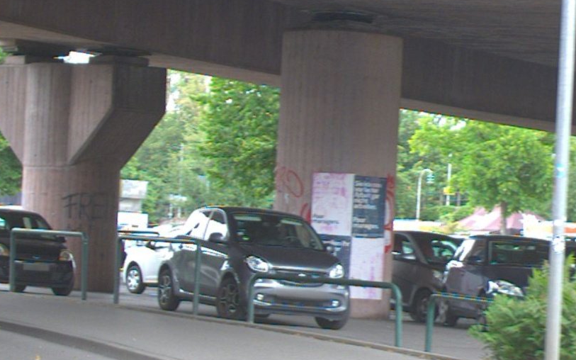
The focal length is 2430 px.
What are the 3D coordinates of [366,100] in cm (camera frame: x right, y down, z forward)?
(129, -130, 3963)

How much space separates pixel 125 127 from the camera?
1913 inches

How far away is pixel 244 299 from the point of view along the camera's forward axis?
106ft

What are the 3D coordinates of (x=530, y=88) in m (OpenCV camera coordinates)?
(5.62, -2.11, 56.24)

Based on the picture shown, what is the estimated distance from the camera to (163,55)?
48.9 meters

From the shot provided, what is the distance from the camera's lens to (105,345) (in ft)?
82.8

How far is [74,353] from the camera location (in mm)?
24148

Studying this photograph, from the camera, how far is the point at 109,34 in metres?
47.7

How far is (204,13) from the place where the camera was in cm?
4953

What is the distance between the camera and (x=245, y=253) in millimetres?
32361

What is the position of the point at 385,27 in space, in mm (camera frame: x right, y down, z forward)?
(1593, -2490, 39984)

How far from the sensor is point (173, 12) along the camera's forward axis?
48.9m

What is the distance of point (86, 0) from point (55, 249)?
7.51 metres

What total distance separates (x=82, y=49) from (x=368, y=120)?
41.3 ft
